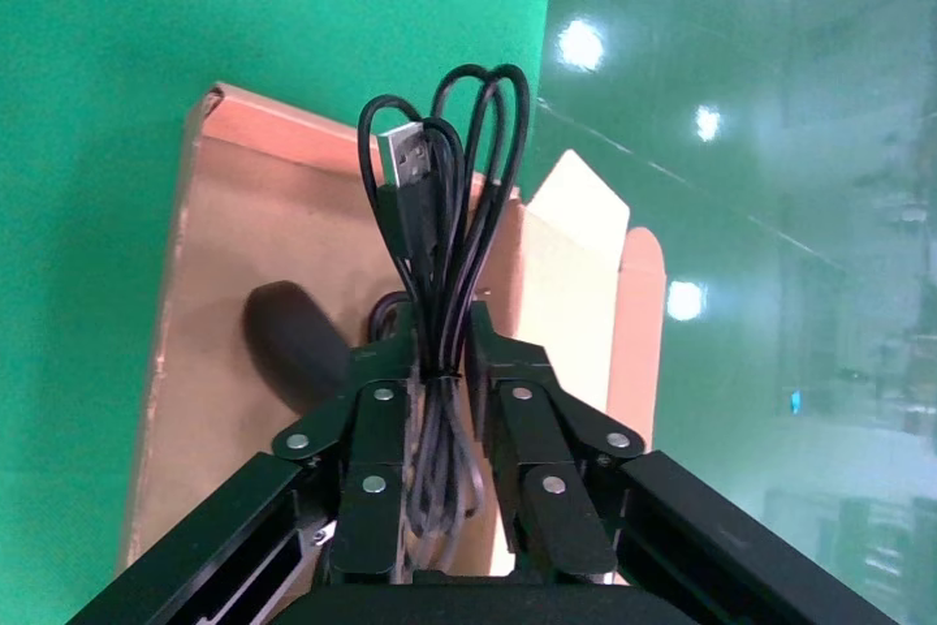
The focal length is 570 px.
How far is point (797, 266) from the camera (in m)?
0.954
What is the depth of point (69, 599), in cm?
24.1
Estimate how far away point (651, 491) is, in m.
0.089
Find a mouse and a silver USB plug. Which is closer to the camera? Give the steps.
Mouse: pixel (297, 343), depth ≈ 27.6 cm
Silver USB plug: pixel (409, 159), depth ≈ 13.6 cm
Comparison: 13.6 < 27.6
Answer: silver USB plug
